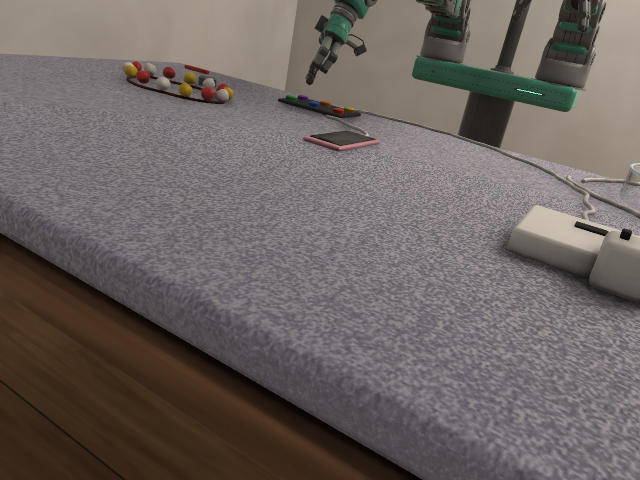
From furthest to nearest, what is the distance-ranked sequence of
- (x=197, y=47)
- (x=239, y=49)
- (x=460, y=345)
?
1. (x=239, y=49)
2. (x=197, y=47)
3. (x=460, y=345)

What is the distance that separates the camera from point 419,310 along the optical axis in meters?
0.382

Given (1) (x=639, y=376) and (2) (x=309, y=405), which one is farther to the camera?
(1) (x=639, y=376)

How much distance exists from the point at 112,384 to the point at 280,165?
0.868 metres

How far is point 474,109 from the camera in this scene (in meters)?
1.863

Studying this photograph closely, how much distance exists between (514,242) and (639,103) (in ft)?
7.740

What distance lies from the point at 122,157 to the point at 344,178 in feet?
0.925

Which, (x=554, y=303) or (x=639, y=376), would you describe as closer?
(x=639, y=376)

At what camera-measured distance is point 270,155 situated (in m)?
0.728

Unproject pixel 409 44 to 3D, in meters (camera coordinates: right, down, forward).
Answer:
(0.509, -1.113, 2.864)

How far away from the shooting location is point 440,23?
179.8cm

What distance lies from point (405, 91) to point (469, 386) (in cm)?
283.6

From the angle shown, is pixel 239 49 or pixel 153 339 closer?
pixel 153 339

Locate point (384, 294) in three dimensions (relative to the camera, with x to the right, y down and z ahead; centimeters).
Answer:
(5.1, 4.3, 39.6)

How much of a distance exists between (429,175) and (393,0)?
7.952 feet

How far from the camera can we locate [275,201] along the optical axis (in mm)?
550

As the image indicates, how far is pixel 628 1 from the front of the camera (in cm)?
230.6

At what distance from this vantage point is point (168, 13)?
230.4 cm

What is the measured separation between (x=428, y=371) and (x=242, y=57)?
9.171 feet

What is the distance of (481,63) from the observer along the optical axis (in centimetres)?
269.3

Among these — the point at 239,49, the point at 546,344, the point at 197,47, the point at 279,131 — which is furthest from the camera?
the point at 239,49

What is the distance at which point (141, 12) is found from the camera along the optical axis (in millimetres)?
2183

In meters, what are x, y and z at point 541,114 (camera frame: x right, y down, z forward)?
(1.147, -0.650, 2.607)
